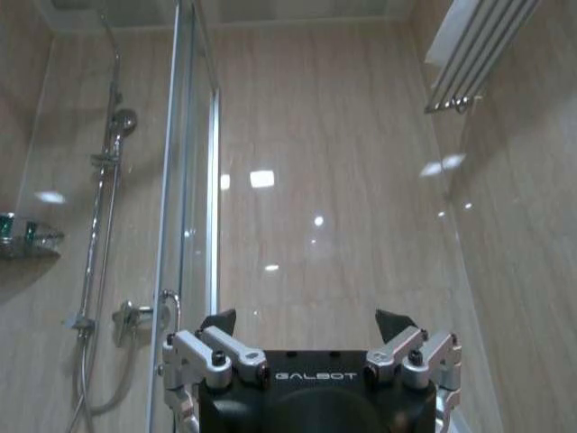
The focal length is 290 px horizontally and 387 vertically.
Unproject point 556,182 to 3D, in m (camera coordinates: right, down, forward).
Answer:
(0.763, -0.082, 0.841)

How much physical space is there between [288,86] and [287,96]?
0.154 ft

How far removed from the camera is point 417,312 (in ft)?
3.936

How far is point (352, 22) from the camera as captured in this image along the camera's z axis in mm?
1628

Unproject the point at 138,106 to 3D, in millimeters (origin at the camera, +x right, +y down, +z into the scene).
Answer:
(-745, -416, 1420)

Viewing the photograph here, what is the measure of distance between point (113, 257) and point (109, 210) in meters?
0.163

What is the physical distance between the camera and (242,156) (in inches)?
53.59

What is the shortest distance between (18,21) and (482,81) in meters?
1.950

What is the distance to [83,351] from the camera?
107.3 centimetres

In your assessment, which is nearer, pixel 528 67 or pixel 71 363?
pixel 528 67

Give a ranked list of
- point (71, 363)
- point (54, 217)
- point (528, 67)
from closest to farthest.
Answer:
point (528, 67)
point (71, 363)
point (54, 217)

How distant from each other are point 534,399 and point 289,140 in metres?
1.163

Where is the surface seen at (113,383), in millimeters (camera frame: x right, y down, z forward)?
(-644, 440, 1050)

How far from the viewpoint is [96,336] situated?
1.099 m

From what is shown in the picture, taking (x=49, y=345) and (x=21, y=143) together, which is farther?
(x=21, y=143)

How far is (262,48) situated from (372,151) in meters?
0.712

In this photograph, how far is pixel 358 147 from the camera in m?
1.406

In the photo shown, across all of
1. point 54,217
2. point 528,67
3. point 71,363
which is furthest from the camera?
point 54,217

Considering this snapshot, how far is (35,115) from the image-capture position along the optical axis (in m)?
1.358

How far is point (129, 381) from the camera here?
1.056m

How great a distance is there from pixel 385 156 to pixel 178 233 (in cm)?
98.2

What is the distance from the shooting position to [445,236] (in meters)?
1.301

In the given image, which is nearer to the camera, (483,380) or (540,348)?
(540,348)
